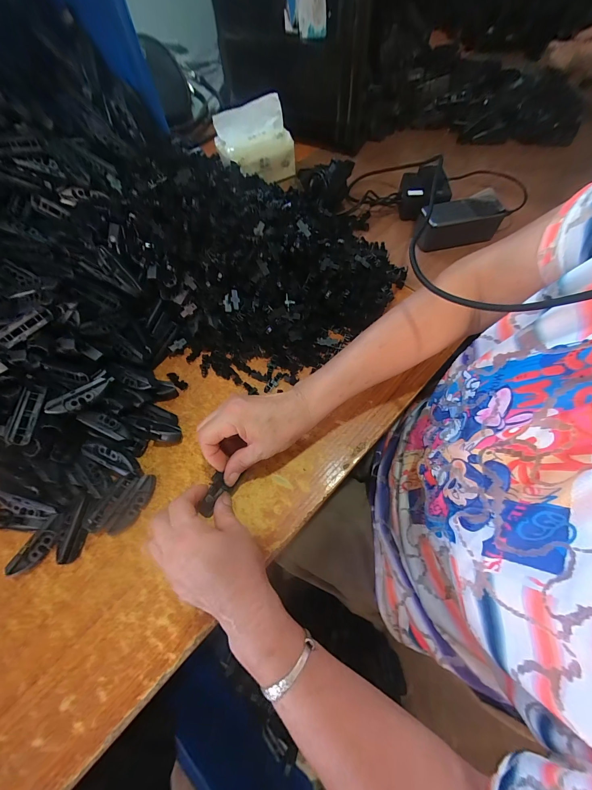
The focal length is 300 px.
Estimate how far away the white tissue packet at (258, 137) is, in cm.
57.1
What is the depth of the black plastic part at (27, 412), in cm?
35.0
